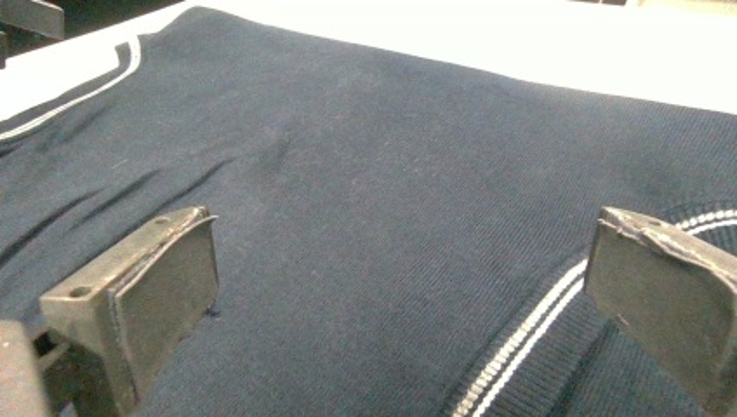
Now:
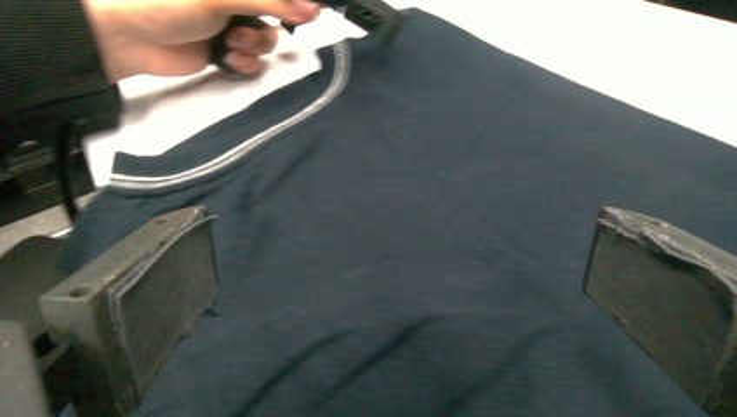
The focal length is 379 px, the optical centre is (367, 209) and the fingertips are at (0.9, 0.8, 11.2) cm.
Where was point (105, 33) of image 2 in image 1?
out of view
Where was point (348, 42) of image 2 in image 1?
[138, 38]
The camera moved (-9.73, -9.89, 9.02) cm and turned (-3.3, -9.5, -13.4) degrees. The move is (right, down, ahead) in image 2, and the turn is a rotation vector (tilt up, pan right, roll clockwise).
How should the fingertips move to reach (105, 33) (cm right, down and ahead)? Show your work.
Same point in image 1: out of view, so can't triangulate
Depth by eye ≈ 21.9 cm
Right of the camera ≈ -15.3 cm
Down from the camera ≈ -10.3 cm
Offset = (right, down, depth) - fingertips = (-15.3, -10.3, 21.9) - (0.9, 0.8, 11.2) = (-16.2, -11.1, 10.7) cm
If I closed now, would that point be between the fingertips? no
